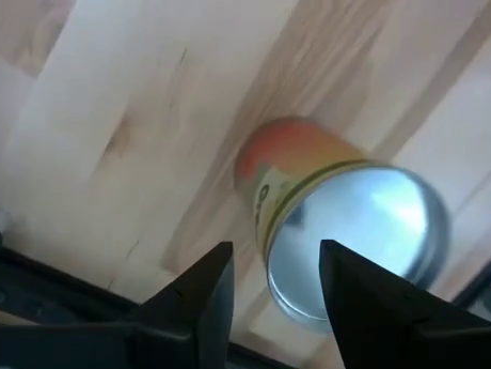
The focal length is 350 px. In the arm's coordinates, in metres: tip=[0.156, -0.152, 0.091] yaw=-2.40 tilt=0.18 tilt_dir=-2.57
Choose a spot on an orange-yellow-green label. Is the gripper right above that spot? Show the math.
Orange-yellow-green label: pixel (291, 155)
Spot straight below the gripper: (265, 234)
Gap right in the image ≈ 0.017 m
Gap up in the image ≈ 0.021 m
Image right, in the arm's axes = (cos(yaw), sin(yaw)) = (cos(-2.40), sin(-2.40)) = (-0.737, -0.675)
Image up, in the arm's axes = (-sin(yaw), cos(yaw)) = (0.675, -0.737)
Move = gap right × image right + gap up × image up = 0.017 × (-0.737, -0.675) + 0.021 × (0.675, -0.737) = (0.002, -0.027) m
Target = tip + move = (0.156, -0.152) + (0.002, -0.027) = (0.158, -0.179) m
Length of the move = √(0.002² + (-0.027)²) = 0.027 m
Lined up (within 0.02 m)? 0.027 ≥ 0.02, so no
